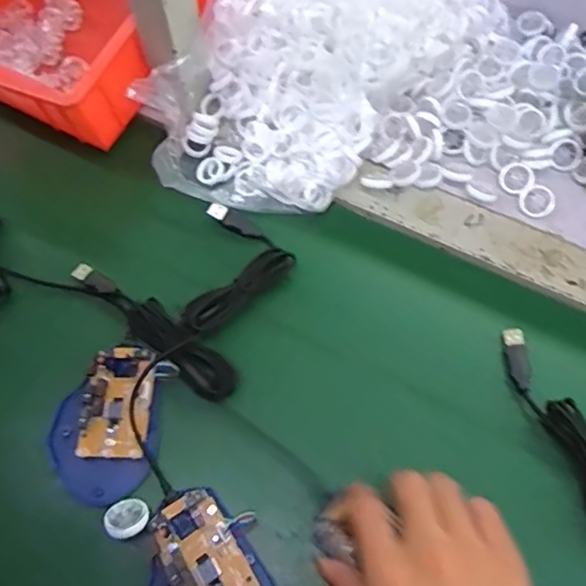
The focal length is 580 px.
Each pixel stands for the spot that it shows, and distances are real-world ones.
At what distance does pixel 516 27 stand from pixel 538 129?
12.9cm

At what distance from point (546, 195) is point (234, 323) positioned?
27.9 centimetres

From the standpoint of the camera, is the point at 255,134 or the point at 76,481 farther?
the point at 255,134

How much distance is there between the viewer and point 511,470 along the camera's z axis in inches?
16.40

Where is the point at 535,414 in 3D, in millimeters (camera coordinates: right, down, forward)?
(175, 88, 419)

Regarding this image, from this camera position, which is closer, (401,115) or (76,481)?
(76,481)

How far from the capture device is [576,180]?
0.50m

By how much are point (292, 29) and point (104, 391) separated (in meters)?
0.36

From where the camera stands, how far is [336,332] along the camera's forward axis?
1.581 ft

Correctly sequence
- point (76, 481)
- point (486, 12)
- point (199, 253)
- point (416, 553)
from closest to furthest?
point (416, 553) < point (76, 481) < point (199, 253) < point (486, 12)

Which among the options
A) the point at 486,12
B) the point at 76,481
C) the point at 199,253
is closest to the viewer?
the point at 76,481

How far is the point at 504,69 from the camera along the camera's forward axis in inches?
20.81

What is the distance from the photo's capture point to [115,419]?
40.9cm

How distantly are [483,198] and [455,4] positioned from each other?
0.556 ft

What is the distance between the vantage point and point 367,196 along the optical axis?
1.635 feet

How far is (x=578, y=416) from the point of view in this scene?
39.4cm

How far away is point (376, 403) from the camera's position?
46.8 centimetres

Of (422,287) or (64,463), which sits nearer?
(64,463)

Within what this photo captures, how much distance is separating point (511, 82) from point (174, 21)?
302 millimetres

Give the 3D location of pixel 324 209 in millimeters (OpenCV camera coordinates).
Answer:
(26, -71, 494)

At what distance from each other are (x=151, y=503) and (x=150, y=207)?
243mm

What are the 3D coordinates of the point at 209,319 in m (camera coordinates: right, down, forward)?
(-0.062, 0.020, 0.428)

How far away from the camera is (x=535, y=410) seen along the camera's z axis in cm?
42.0
